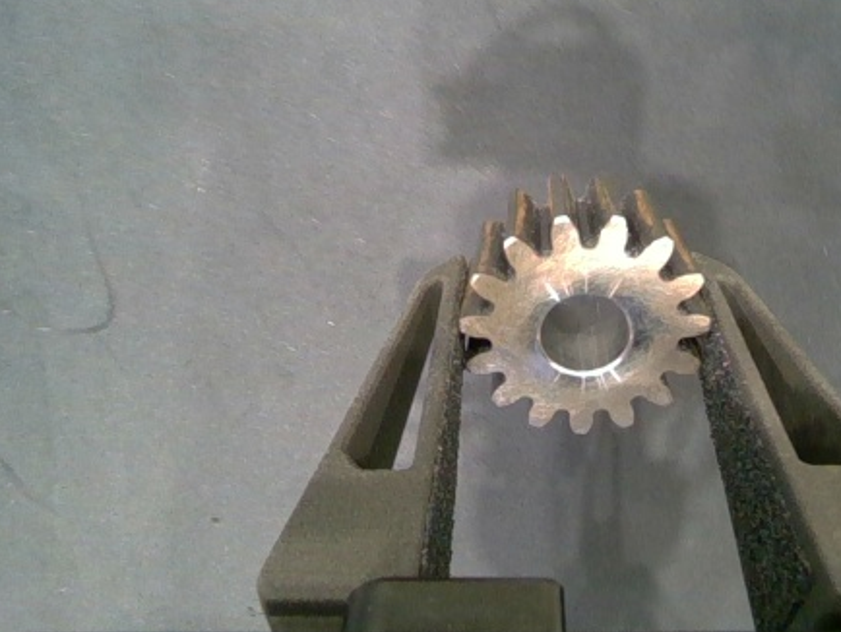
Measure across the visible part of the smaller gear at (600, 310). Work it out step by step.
Real size ≈ 3.9 cm
Edge pixels: (469, 284), (704, 331)
Apparent size = √((704 - 469)² + (331 - 284)²) = 240 px
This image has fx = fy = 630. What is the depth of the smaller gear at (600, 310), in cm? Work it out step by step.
Depth = focal length × real size / apparent size = 630 × 3.9 / 240 = 10.2 cm
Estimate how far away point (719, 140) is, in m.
0.19
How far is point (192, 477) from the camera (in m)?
0.23
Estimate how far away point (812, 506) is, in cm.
7.0
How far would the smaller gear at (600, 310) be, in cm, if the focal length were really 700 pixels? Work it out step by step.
Depth = focal length × real size / apparent size = 700 × 3.9 / 240 = 11.4 cm
